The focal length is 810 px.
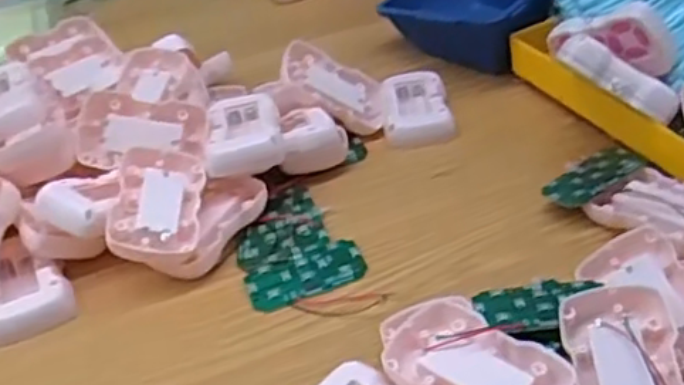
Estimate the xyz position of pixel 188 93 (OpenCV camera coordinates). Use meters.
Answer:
(-0.113, -0.074, 0.612)

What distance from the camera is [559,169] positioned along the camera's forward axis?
541 millimetres

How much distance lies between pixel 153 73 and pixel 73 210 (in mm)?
145

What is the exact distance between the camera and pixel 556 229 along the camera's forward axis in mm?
504

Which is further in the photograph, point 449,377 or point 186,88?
point 186,88

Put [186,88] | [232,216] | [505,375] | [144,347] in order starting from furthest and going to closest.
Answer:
[186,88] → [232,216] → [144,347] → [505,375]

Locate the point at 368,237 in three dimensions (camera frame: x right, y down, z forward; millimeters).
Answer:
(17, 29, 529)

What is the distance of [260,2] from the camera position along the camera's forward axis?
2.848 ft

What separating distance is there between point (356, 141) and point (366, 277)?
15.1 centimetres

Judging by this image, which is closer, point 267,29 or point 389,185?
point 389,185

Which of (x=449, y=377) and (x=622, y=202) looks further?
(x=622, y=202)

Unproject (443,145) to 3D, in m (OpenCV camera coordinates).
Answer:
(0.076, -0.035, 0.601)

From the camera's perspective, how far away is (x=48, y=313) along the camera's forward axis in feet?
1.662

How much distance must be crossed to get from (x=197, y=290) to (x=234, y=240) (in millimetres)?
46

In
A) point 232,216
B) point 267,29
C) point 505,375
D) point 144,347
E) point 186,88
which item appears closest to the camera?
point 505,375

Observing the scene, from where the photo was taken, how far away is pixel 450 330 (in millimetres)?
416

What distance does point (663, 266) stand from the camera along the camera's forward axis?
43.2 centimetres

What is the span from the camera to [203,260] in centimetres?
52.6

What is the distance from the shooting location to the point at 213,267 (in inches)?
20.85

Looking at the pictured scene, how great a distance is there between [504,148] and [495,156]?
1.4cm

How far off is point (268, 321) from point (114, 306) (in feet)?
0.338

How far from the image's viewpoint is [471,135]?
1.980 feet

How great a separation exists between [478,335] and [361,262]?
0.122m
